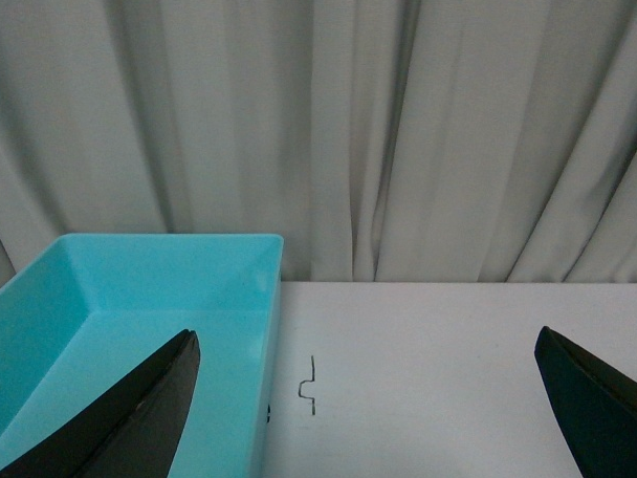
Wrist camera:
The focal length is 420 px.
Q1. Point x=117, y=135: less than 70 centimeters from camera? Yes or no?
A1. Yes.

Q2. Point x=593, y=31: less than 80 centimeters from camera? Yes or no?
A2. Yes.

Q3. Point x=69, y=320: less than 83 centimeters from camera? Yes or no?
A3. Yes.

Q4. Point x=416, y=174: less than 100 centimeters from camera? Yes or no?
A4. Yes.

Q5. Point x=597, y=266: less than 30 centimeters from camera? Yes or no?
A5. No.

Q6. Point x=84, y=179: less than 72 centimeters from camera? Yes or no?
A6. Yes.

